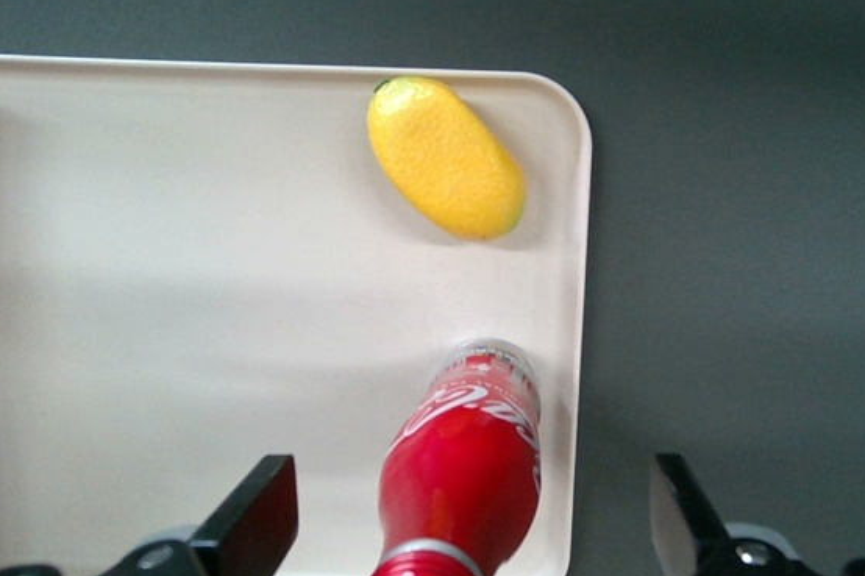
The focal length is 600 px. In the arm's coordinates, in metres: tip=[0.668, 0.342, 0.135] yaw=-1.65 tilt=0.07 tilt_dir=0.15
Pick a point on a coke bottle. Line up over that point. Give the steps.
Coke bottle: pixel (462, 486)
Going straight down, the gripper lands at: (475, 428)
Error right in the picture ≈ -0.001 m
Error up in the picture ≈ -0.008 m
Picture right, in the arm's axes = (cos(yaw), sin(yaw)) = (cos(-1.65), sin(-1.65)) = (-0.079, -0.997)
Picture up, in the arm's axes = (-sin(yaw), cos(yaw)) = (0.997, -0.079)
Move = error right × picture right + error up × picture up = -0.001 × (-0.079, -0.997) + (-0.008) × (0.997, -0.079) = (-0.008, 0.002) m
Target = tip + move = (0.668, 0.342) + (-0.008, 0.002) = (0.660, 0.344) m
Distance to move = √((-0.008)² + 0.002²) = 0.008 m
Lined up before moving (within 0.02 m)? 0.008 < 0.02, so yes
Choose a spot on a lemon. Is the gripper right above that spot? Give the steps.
Lemon: pixel (447, 177)
Going straight down, the gripper lands at: (475, 428)
Error right in the picture ≈ -0.014 m
Error up in the picture ≈ 0.081 m
Picture right, in the arm's axes = (cos(yaw), sin(yaw)) = (cos(-1.65), sin(-1.65)) = (-0.079, -0.997)
Picture up, in the arm's axes = (-sin(yaw), cos(yaw)) = (0.997, -0.079)
Move = error right × picture right + error up × picture up = -0.014 × (-0.079, -0.997) + 0.081 × (0.997, -0.079) = (0.082, 0.008) m
Target = tip + move = (0.668, 0.342) + (0.082, 0.008) = (0.750, 0.350) m
Distance to move = √(0.082² + 0.008²) = 0.082 m
Lined up (within 0.02 m)? 0.082 ≥ 0.02, so no
